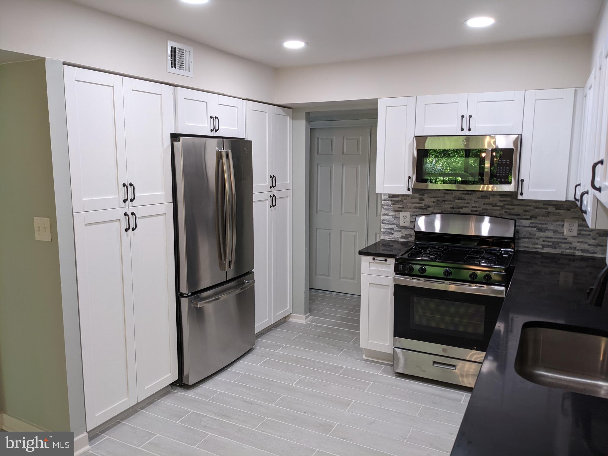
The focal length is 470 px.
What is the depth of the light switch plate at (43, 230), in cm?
251.3
